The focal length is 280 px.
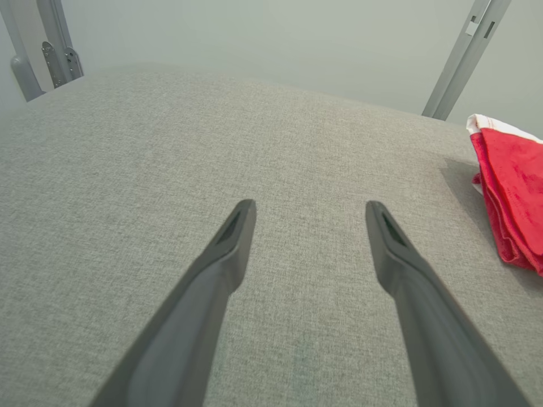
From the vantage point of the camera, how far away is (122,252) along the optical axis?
7.26 inches

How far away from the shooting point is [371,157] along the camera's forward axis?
0.282m

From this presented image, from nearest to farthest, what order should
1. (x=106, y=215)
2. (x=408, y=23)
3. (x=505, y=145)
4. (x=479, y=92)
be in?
1. (x=106, y=215)
2. (x=505, y=145)
3. (x=408, y=23)
4. (x=479, y=92)

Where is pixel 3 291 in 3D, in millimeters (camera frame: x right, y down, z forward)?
(-152, 50, 163)

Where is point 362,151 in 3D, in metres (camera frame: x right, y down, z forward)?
(0.099, -0.056, 0.289)

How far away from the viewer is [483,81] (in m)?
0.616

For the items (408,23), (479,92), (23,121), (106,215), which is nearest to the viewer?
(106,215)

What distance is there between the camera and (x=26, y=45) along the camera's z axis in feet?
2.331

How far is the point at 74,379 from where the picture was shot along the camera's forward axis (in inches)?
5.55

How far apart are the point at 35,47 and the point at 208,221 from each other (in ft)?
2.974

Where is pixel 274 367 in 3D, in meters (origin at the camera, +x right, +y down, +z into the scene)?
(0.002, 0.088, 0.149)

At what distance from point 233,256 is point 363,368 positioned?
0.121 metres

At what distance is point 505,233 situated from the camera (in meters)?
0.200

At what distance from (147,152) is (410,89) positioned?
668 mm

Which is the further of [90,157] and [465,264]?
[90,157]

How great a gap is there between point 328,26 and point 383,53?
0.146 metres

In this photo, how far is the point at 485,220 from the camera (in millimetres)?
229

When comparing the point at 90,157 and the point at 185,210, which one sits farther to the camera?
the point at 90,157

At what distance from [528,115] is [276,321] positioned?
872 millimetres

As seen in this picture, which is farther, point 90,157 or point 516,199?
point 90,157

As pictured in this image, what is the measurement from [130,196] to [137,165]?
0.122ft

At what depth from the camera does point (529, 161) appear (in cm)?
22.1

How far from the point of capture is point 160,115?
0.305 meters
